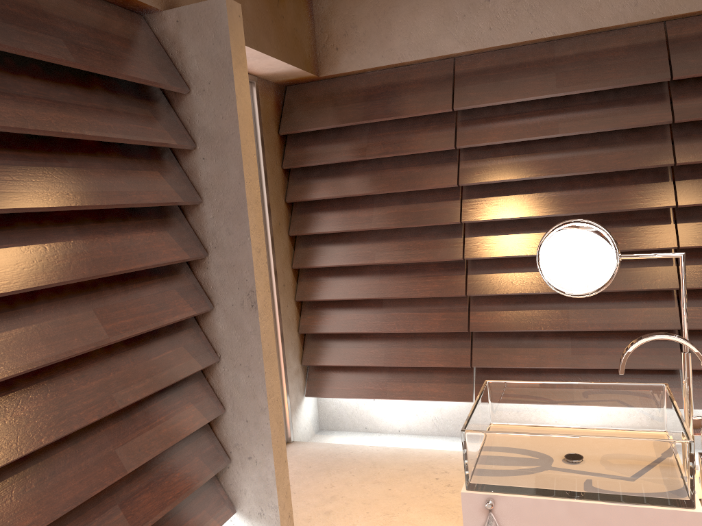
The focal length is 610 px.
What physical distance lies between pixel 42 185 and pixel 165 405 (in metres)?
0.81

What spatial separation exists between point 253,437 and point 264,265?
0.62m

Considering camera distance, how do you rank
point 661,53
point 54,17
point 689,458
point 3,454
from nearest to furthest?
1. point 689,458
2. point 3,454
3. point 54,17
4. point 661,53

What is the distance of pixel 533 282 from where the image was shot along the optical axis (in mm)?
3038

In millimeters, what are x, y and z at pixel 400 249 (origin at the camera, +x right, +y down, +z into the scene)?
(267, -72, 3267)

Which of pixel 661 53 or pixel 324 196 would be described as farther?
pixel 324 196

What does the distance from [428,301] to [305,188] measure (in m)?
0.93

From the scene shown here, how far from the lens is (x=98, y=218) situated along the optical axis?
178 cm

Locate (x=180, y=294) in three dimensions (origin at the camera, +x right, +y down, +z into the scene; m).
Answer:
(-0.57, 0.11, 2.05)

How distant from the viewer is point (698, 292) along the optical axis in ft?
9.32

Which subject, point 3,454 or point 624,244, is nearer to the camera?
point 3,454

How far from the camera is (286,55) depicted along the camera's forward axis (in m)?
2.99

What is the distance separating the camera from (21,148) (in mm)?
1545

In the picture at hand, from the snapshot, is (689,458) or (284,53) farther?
(284,53)

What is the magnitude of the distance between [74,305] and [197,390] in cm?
62

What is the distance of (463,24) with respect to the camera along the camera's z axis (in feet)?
10.0

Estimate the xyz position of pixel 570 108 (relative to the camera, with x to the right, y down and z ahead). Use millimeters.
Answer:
(1057, -744, 2924)

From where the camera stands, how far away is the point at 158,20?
2.11 meters

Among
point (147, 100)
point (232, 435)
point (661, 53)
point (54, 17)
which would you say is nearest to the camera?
point (54, 17)

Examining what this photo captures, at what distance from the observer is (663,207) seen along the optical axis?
109 inches

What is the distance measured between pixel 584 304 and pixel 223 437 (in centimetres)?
185

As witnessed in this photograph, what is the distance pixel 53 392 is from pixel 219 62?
1.17 metres

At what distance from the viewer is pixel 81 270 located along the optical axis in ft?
5.28
